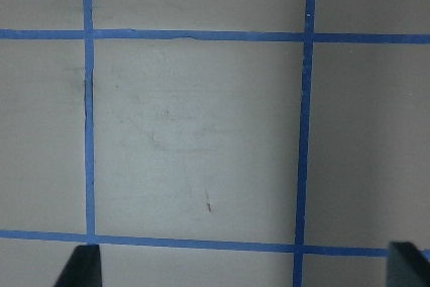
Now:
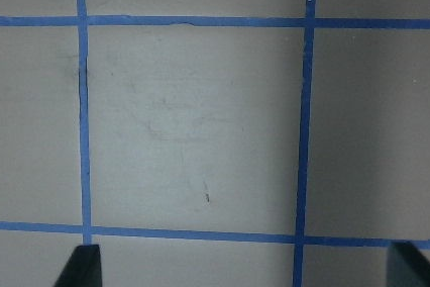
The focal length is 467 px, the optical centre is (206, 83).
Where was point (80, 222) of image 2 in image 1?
[84, 231]
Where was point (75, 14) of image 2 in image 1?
[81, 28]
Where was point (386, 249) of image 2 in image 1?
[385, 255]
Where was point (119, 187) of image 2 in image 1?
[123, 196]
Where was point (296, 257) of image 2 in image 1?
[296, 266]
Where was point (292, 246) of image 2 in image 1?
[291, 255]
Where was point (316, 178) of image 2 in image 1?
[315, 188]
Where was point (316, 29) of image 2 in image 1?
[315, 44]
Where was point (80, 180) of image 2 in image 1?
[84, 189]
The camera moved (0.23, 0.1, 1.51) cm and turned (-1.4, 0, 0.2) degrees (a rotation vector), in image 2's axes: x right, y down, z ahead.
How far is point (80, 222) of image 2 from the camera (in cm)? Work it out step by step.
In image 1: (84, 231)
Lens distortion: small
Corrected for the turn = (84, 231) rotated by (1.4, 0, -0.2) degrees = (85, 219)
Parallax in x = 85 - 80 = 5 px, too small to triangulate
Estimated depth ≈ 53.3 cm
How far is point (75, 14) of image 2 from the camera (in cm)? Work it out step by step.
In image 1: (81, 28)
Lens distortion: small
Corrected for the turn = (81, 28) rotated by (1.4, 0, -0.2) degrees = (80, 17)
Parallax in x = 80 - 75 = 5 px, too small to triangulate
Estimated depth ≈ 49.8 cm
